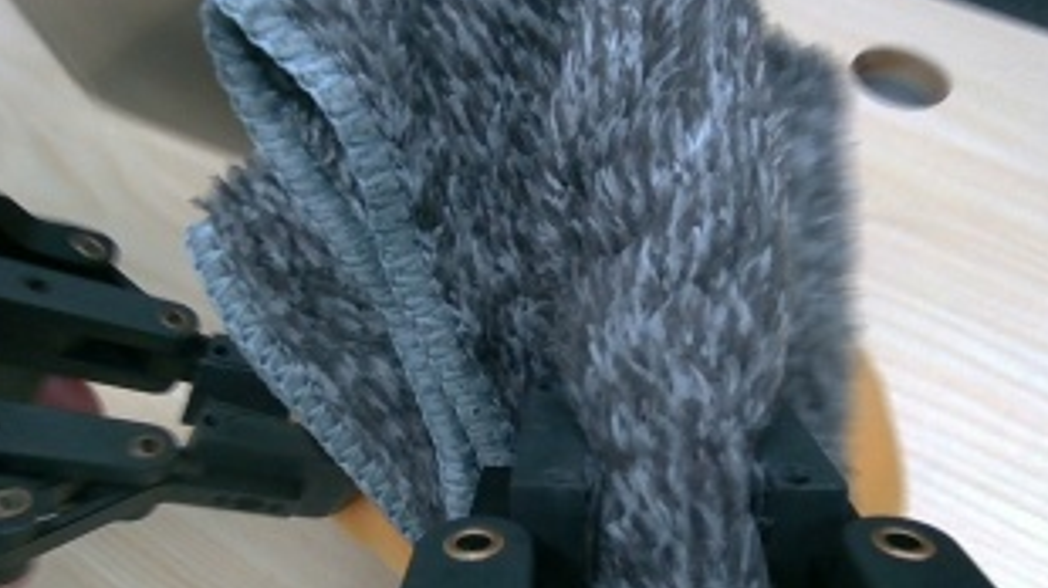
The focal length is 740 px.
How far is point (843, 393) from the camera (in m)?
0.12
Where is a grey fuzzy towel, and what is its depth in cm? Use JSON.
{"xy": [532, 201], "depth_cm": 9.6}
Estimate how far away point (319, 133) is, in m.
0.10
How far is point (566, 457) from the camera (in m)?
0.08
